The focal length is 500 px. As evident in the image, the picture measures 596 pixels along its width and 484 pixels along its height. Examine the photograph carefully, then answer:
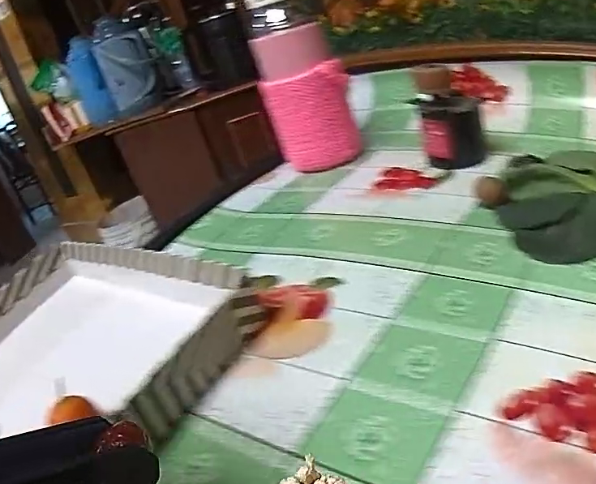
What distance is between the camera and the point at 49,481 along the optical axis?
0.112 meters

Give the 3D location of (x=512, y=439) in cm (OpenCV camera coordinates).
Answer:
(8.8, 7.5, 17.7)

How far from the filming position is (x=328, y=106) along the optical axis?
1.549 ft

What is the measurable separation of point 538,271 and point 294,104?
0.936 feet

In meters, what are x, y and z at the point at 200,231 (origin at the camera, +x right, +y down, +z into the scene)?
(-0.087, -0.012, 0.450)

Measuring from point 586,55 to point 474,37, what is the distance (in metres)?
0.293

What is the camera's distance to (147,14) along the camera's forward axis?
65.11 inches

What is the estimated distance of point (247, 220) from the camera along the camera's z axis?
0.446 meters

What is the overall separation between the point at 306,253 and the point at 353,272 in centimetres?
5.2

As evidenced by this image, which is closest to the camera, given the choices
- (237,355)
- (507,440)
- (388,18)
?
(507,440)

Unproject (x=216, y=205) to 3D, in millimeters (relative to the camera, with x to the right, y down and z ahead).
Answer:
(-79, -38, 495)

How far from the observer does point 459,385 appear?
8.29 inches

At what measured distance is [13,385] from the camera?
308mm

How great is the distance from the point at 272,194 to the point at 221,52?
3.633ft

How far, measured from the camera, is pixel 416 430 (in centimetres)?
19.6

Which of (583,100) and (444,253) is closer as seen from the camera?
(444,253)

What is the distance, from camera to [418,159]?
46.9 cm

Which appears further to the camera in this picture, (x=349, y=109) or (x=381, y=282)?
(x=349, y=109)

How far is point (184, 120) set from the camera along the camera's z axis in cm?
148.8

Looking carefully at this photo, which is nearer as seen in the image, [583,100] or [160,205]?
[583,100]

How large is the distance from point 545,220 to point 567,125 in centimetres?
22.8

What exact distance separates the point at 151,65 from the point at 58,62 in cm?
55.8

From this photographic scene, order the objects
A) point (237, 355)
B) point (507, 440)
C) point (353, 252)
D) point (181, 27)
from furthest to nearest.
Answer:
point (181, 27) > point (353, 252) > point (237, 355) > point (507, 440)
